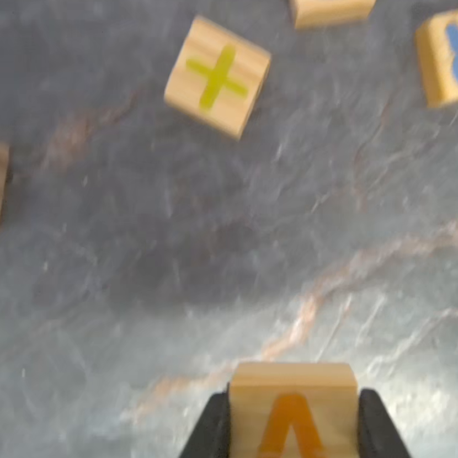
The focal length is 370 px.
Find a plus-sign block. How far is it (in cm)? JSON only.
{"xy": [218, 76], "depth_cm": 13.3}
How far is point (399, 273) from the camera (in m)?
0.15
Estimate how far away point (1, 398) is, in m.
0.14
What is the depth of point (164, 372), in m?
0.15
